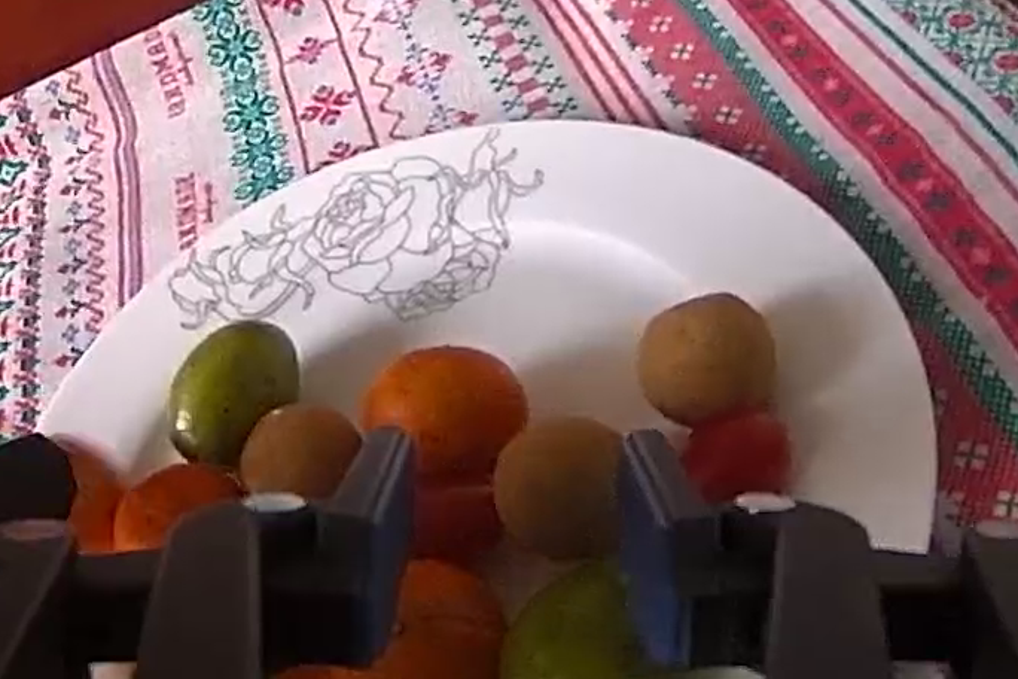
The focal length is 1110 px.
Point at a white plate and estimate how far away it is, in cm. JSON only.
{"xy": [540, 244], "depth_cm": 27.5}
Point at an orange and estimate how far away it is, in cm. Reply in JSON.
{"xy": [459, 405], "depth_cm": 21.4}
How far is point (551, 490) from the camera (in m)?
0.195
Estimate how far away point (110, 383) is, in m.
0.274
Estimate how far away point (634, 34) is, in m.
0.329
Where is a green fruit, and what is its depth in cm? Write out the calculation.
Location: (235, 378)
Endpoints: (175, 446), (284, 332)
Size in pixels = √((284 - 175)² + (446 - 332)²) = 158 px
Actual size ≈ 3.6 cm
Depth = focal length × actual size / size in pixels = 1110 × 3.6 / 158 = 25.3 cm
